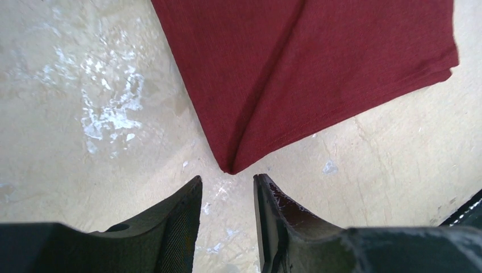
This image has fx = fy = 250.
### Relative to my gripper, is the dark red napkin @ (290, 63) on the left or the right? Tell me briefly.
Going by the photo, right.

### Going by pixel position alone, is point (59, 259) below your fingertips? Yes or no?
Yes.

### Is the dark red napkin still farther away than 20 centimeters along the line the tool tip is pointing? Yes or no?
No.

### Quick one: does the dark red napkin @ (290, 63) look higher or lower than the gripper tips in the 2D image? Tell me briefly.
The dark red napkin @ (290, 63) is higher in the 2D image.

